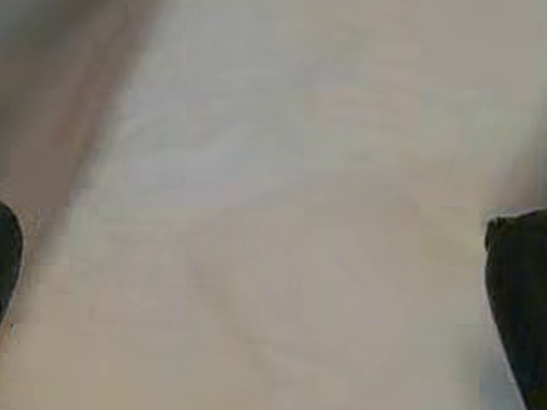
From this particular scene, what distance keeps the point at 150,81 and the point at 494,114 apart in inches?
8.33

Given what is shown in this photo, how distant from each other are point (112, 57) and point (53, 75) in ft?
0.182

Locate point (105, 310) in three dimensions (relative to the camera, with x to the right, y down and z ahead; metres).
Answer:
(-0.079, 0.050, 0.349)

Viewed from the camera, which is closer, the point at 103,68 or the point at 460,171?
the point at 460,171

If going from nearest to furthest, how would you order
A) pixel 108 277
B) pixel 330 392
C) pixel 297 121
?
pixel 330 392, pixel 108 277, pixel 297 121

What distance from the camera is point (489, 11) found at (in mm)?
466

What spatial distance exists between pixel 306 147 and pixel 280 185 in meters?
0.031

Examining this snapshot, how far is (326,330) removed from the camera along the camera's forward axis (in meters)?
0.319

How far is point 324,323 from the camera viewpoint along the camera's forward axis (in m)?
0.321

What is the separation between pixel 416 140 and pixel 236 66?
13.7 cm

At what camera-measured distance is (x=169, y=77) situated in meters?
0.478

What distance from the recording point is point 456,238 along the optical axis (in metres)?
0.342

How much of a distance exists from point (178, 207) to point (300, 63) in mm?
132

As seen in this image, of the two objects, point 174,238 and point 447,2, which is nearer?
point 174,238

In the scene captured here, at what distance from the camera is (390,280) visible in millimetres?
331

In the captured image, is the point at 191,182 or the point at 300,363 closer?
the point at 300,363

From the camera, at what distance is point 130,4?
535mm

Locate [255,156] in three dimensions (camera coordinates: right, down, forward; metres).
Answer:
(-0.010, -0.026, 0.407)

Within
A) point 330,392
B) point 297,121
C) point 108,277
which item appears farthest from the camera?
point 297,121

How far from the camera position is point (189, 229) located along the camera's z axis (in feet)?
1.237

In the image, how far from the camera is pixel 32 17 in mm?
439

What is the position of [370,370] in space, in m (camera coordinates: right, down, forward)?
(0.037, 0.065, 0.302)

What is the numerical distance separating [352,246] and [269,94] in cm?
13.4
